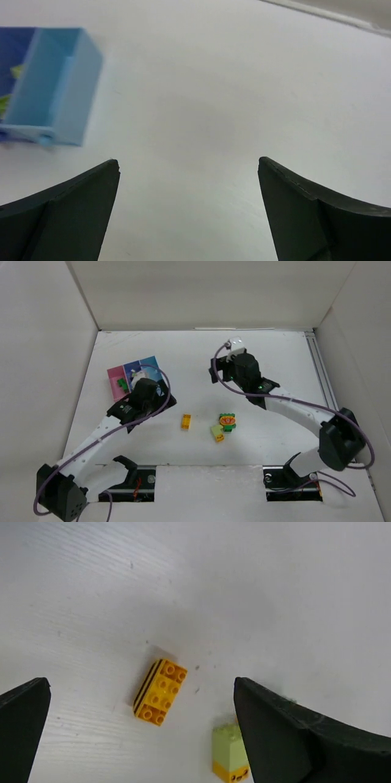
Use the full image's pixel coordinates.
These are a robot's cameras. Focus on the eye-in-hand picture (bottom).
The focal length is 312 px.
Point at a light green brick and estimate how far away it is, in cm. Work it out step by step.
Pixel: (229, 753)
Edges: (221, 726), (233, 770)
Span in pixels = √((233 − 221)² + (770 − 726)²) = 46 px
Physical span ≈ 5.0 cm
Depth = focal length × physical span ÷ span in pixels = 312 × 5.0 ÷ 46 = 33.9 cm
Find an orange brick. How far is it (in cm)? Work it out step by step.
Pixel: (161, 691)
Edges: (143, 720), (172, 661)
Span in pixels = √((172 − 143)² + (720 − 661)²) = 66 px
Physical span ≈ 6.3 cm
Depth = focal length × physical span ÷ span in pixels = 312 × 6.3 ÷ 66 = 29.8 cm
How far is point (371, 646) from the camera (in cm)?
50.1
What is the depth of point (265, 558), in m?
0.353
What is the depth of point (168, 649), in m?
0.316
